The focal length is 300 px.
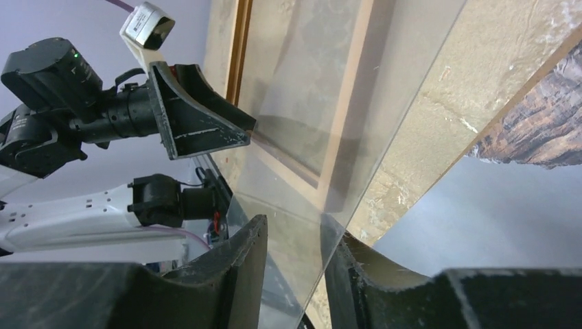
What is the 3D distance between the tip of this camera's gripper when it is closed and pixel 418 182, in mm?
93

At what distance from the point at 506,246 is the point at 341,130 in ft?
0.496

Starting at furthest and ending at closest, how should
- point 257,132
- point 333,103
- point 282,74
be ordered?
point 257,132, point 282,74, point 333,103

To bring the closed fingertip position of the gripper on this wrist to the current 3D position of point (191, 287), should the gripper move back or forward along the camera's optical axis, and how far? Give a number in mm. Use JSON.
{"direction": "back", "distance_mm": 107}

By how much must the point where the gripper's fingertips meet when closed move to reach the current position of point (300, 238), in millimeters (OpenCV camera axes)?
(7, 48, 165)

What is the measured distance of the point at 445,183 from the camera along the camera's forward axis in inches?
6.84

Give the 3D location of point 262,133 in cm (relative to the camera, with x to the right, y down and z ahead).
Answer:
(-4.7, -4.8, 41.1)

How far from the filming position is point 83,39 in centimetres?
62.3

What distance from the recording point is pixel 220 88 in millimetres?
601

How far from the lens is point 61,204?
18.99 inches

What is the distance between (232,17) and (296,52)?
286mm

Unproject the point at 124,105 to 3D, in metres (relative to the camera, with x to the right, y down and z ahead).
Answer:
(-0.195, -0.072, 0.335)

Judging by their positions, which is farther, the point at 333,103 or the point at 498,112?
the point at 333,103

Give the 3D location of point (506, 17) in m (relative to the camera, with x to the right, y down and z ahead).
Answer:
(0.106, -0.077, 0.149)

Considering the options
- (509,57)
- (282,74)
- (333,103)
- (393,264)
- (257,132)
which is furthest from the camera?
(257,132)

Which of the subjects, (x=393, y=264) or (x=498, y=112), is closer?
(x=393, y=264)

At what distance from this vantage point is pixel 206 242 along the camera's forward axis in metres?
0.633

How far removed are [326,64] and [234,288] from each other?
258mm

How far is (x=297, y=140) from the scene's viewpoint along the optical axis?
328 millimetres

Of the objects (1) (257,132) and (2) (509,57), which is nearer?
(2) (509,57)

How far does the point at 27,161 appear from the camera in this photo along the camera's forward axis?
342 millimetres

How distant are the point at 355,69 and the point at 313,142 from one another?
0.082 metres

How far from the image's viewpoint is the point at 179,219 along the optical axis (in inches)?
20.82

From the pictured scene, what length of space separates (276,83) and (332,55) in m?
0.115

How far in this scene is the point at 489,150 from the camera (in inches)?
5.99

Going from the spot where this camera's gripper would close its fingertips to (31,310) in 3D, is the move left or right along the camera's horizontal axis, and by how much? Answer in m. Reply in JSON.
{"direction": "left", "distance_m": 0.025}

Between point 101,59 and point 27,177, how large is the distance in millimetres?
392
